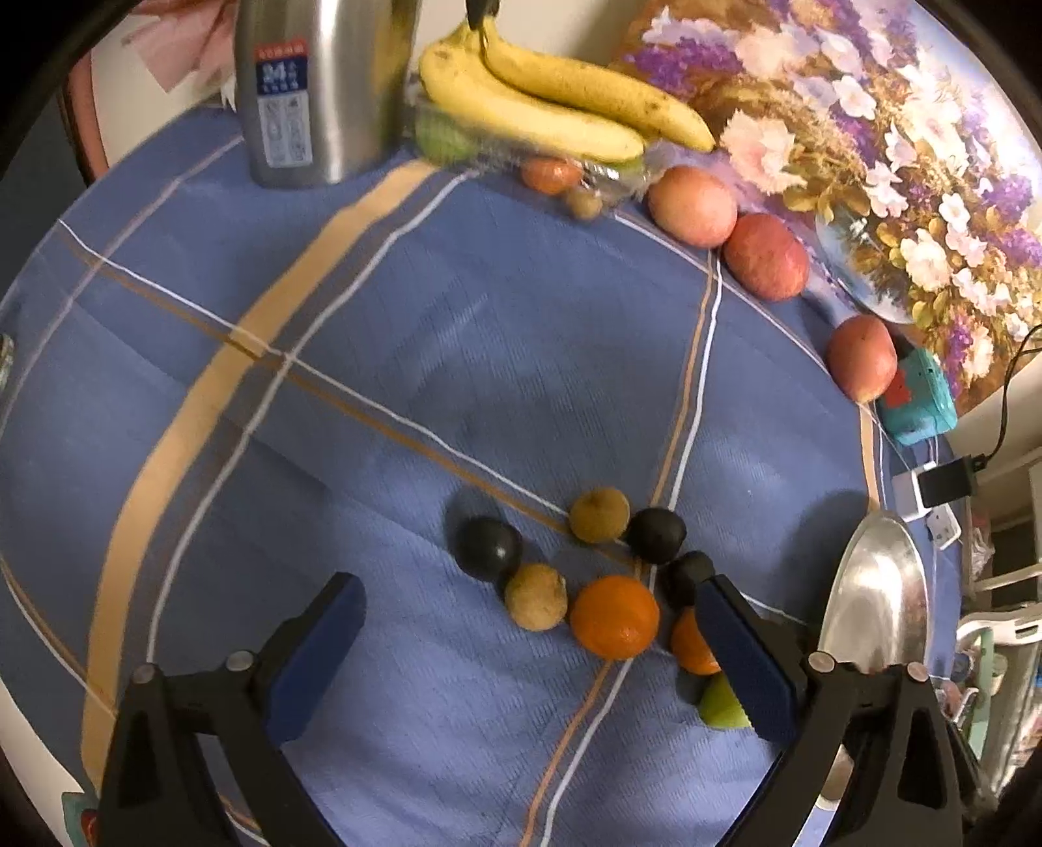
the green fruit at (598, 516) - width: 1.0 in.
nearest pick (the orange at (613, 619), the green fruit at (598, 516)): The orange.
